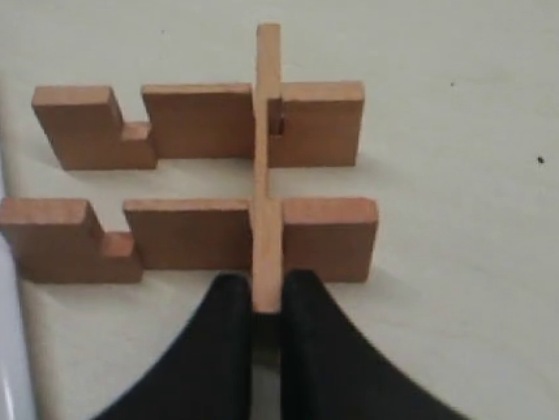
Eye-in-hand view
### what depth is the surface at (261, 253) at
11.8 centimetres

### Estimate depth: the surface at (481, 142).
16.6 centimetres

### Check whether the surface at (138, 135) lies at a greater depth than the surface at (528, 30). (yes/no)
no

